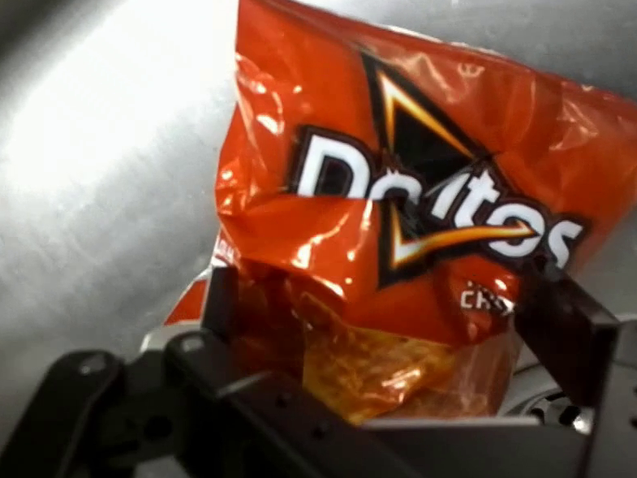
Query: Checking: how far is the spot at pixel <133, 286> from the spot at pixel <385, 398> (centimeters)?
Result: 10.9 cm
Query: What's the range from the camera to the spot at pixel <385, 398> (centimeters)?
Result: 14.5 cm
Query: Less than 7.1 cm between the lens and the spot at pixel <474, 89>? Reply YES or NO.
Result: NO
